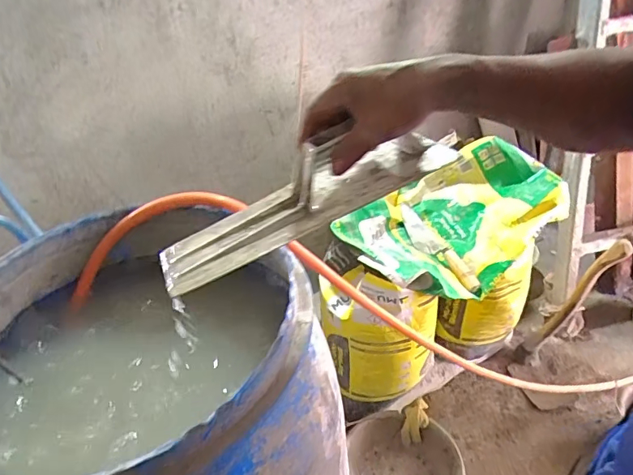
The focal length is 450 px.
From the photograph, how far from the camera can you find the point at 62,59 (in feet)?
3.539

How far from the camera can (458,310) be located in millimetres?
1334

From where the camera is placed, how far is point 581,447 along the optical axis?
1.254m

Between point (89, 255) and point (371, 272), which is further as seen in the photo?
point (371, 272)

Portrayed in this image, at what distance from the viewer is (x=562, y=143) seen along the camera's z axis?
0.434 meters

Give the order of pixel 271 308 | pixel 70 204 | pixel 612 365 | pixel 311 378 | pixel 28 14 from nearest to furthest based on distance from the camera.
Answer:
pixel 311 378
pixel 271 308
pixel 28 14
pixel 70 204
pixel 612 365

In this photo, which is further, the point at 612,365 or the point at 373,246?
the point at 612,365

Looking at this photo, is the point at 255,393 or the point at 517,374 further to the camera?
the point at 517,374

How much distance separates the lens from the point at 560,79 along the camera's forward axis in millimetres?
410

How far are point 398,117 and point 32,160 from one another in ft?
3.416

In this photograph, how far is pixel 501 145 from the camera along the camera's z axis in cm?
126.3

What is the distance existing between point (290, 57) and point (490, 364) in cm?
119.7

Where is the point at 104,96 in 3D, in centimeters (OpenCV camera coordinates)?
(-53.4, -35.5, 114.6)

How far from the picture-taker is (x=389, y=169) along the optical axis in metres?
0.460

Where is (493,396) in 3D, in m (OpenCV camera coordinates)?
(0.562, 0.507, 1.444)

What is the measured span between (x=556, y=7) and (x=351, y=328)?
1695 millimetres

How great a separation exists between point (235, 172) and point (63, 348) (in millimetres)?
919

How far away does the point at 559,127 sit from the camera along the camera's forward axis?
42.8cm

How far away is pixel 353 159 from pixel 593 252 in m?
1.427

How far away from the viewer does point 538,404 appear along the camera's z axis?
4.526 feet

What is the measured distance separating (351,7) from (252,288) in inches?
43.45

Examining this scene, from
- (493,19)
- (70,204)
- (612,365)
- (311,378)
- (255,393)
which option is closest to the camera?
(255,393)

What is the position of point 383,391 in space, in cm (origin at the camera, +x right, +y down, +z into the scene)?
(18.4, 42.0, 124.0)
